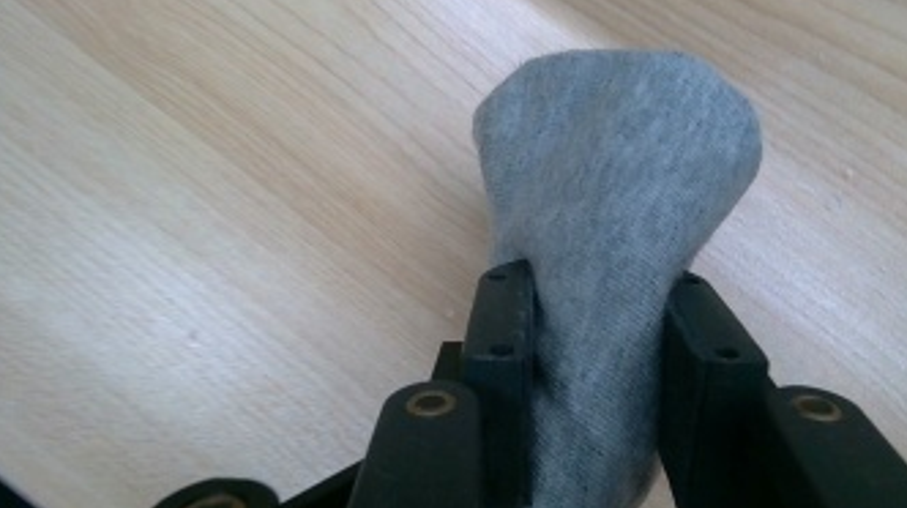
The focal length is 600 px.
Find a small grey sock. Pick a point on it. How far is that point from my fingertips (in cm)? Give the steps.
Where the fingertips would meet: pixel (587, 326), depth ≈ 11.2 cm
Small grey sock: pixel (616, 132), depth ≈ 8.4 cm
Ahead = object depth - fingertip depth = 8.4 - 11.2 = -2.8 cm
Right of the fingertips ≈ 0.2 cm
Down from the fingertips ≈ -2.9 cm
Total distance = √(ahead² + right² + down²) = √((-2.8)² + 0.2² + (-2.9)²) = 4.0 cm
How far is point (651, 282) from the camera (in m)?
0.09
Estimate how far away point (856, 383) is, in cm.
15.5
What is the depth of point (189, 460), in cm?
14.4
